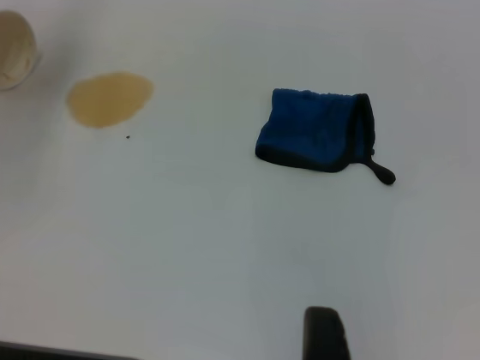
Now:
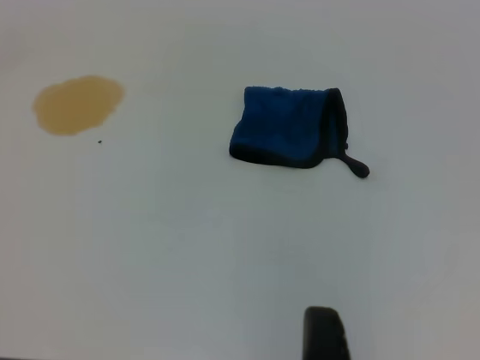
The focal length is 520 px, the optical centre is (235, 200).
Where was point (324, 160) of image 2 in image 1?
[349, 165]
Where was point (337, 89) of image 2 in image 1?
[365, 95]
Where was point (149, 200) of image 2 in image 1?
[174, 196]
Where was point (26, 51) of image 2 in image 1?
[59, 46]
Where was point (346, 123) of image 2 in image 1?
[373, 129]
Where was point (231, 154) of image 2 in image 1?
[256, 155]
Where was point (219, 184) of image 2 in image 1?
[244, 184]
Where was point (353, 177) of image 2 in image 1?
[378, 183]
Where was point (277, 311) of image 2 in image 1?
[296, 313]
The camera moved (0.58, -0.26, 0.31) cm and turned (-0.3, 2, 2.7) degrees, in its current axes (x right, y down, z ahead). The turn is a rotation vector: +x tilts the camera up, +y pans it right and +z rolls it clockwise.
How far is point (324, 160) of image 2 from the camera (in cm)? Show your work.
In image 1: (349, 165)
Lens distortion: small
Corrected for the turn = (349, 165) rotated by (0.3, -2, -2.7) degrees = (328, 158)
Parallax in x = 328 − 324 = 4 px, too small to triangulate
Depth ≈ 57.8 cm
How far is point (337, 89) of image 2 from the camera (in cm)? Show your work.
In image 1: (365, 95)
Lens distortion: small
Corrected for the turn = (365, 95) rotated by (0.3, -2, -2.7) degrees = (341, 87)
Parallax in x = 341 − 337 = 4 px, too small to triangulate
Depth ≈ 61.7 cm
